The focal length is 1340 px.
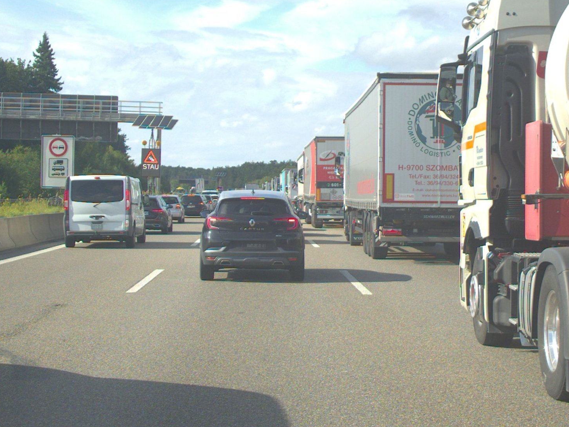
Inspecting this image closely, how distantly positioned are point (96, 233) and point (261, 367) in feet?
79.8

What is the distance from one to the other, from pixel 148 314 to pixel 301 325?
2351mm

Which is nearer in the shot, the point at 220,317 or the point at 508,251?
the point at 508,251

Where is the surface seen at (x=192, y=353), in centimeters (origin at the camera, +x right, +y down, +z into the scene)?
(-86, 129, 1244)

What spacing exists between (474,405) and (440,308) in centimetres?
817

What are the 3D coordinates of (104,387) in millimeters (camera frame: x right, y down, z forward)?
(-1414, 1360, 10524)

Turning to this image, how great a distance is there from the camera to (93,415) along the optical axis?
29.8 feet

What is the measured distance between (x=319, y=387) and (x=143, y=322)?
5.49 meters

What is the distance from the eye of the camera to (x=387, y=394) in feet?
33.3

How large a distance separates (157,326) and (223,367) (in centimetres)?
379

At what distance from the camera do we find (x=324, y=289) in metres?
21.0

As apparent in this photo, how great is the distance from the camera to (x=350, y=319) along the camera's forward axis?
1611 centimetres

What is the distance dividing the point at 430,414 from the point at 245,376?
7.68ft

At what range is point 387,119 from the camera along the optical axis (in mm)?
27840

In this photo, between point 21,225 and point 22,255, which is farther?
point 21,225

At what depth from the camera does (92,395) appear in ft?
32.7

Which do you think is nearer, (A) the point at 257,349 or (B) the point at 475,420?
(B) the point at 475,420

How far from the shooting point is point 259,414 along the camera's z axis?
9.17m

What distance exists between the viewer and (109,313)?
54.6 ft

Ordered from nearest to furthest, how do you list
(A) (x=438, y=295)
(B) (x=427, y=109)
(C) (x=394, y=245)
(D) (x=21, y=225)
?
(A) (x=438, y=295) → (B) (x=427, y=109) → (C) (x=394, y=245) → (D) (x=21, y=225)

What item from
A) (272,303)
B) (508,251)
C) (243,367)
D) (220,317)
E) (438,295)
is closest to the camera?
(243,367)

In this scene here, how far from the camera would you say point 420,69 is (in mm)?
27668

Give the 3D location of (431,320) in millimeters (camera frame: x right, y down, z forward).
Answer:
(1752, 1268, 15941)
